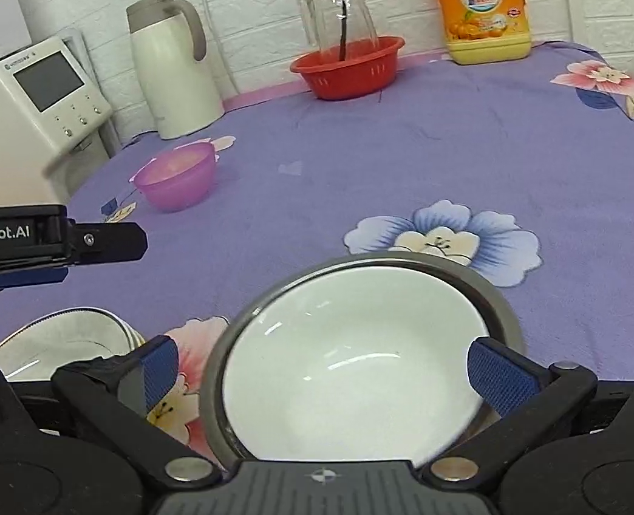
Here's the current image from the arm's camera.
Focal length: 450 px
Measure the straight-line distance from the metal bowl near <498, 303> to the spot at pixel <180, 128>.
(A) 669 cm
(B) 67 cm
(C) 144 cm
(D) 311 cm
=> (B) 67 cm
Which has more distance from the camera: the white appliance near <16, 118> or the metal bowl near <498, 303>?
(A) the white appliance
(B) the metal bowl
=> (A) the white appliance
The white bowl near <356, 367> closer than 50 cm to the lens?
(A) No
(B) Yes
=> (B) Yes
Which of the two, the spot at pixel <403, 366> or the spot at pixel <600, 166>, is further from the camera?
(A) the spot at pixel <600, 166>
(B) the spot at pixel <403, 366>
=> (A) the spot at pixel <600, 166>
